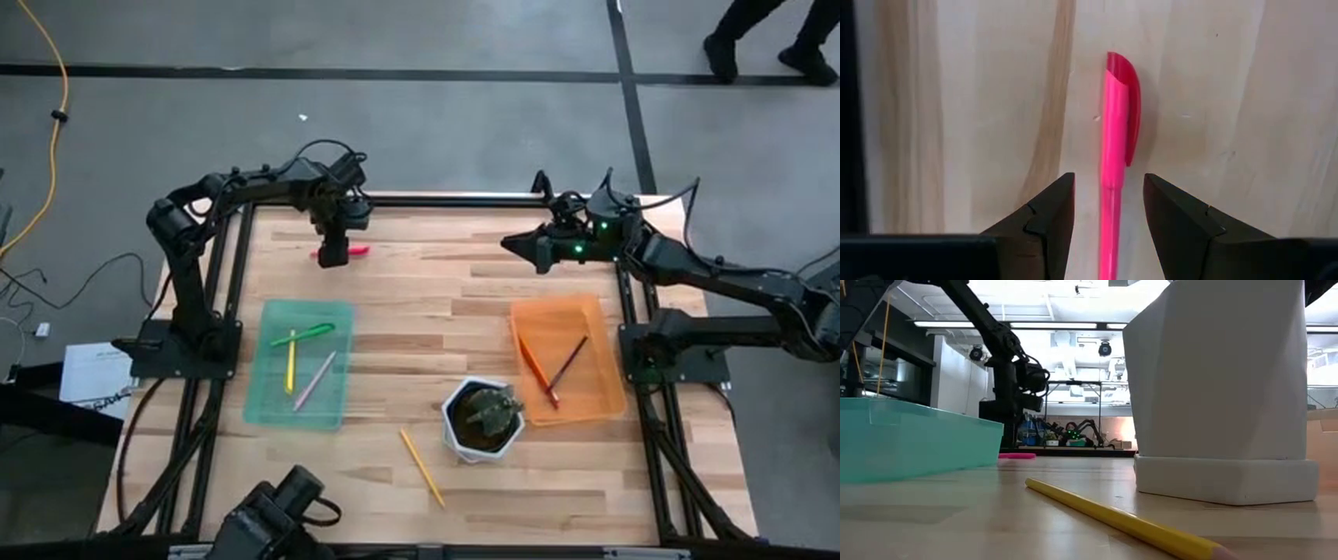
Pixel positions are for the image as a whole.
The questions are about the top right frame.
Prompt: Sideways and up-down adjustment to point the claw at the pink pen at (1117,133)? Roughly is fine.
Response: 0 centimetres right and 2 centimetres up, then it's aligned.

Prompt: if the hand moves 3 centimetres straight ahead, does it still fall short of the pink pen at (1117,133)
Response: no

